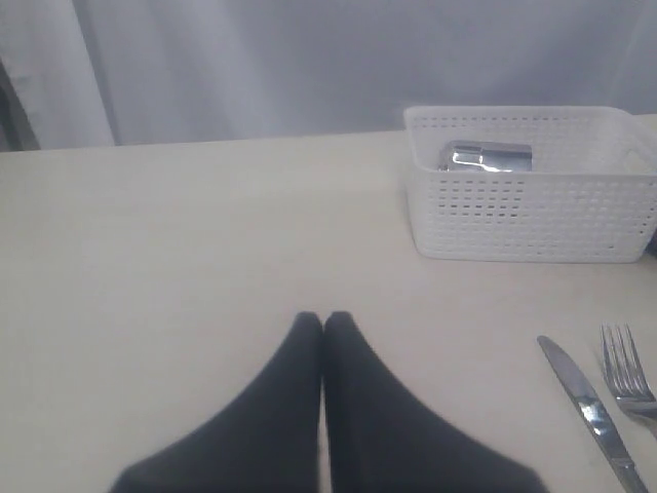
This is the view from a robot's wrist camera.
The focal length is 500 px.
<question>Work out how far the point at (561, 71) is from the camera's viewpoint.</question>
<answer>~77.1 centimetres.</answer>
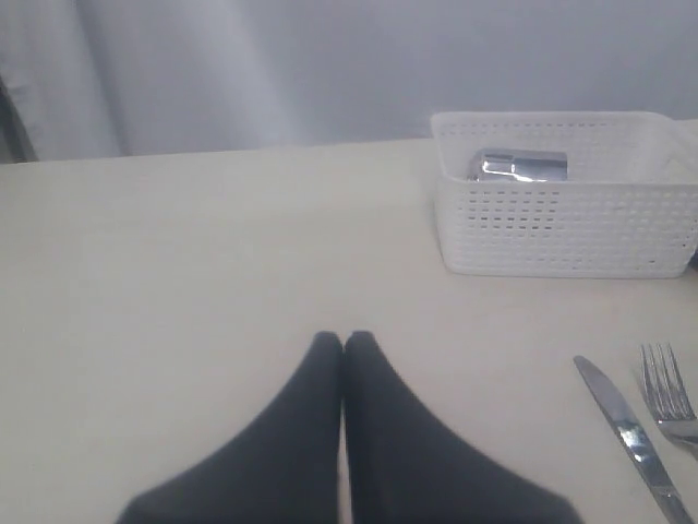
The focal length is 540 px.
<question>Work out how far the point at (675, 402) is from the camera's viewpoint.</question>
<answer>~32.8 centimetres.</answer>
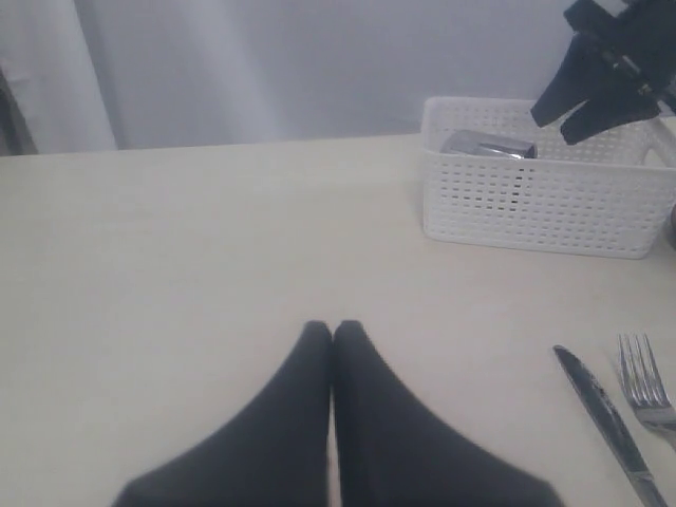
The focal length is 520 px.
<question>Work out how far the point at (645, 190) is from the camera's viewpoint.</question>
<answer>~39.9 centimetres.</answer>
